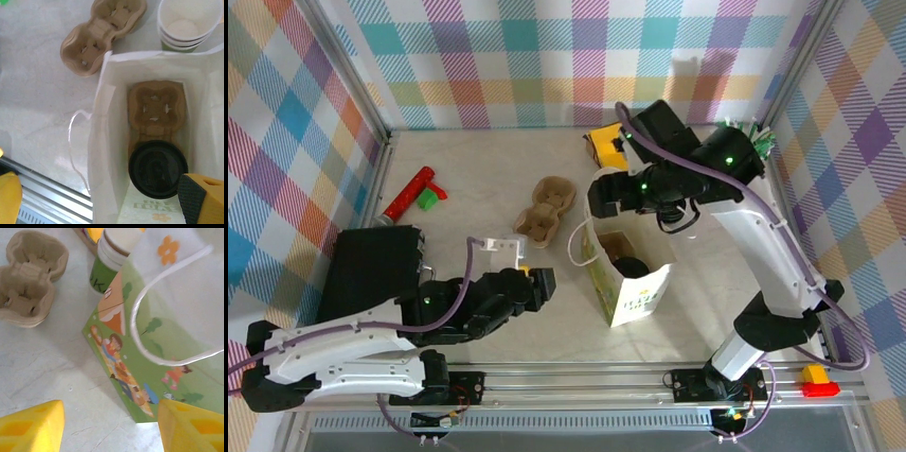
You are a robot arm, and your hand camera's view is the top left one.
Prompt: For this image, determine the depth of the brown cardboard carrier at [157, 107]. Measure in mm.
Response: about 411 mm

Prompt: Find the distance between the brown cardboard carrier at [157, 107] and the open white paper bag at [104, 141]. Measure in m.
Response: about 0.221 m

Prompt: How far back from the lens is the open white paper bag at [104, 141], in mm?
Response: about 219 mm

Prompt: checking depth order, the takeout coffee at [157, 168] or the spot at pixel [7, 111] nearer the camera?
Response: the takeout coffee at [157, 168]

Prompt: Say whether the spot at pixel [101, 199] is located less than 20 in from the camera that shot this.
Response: yes

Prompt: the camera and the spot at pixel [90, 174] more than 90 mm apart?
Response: yes

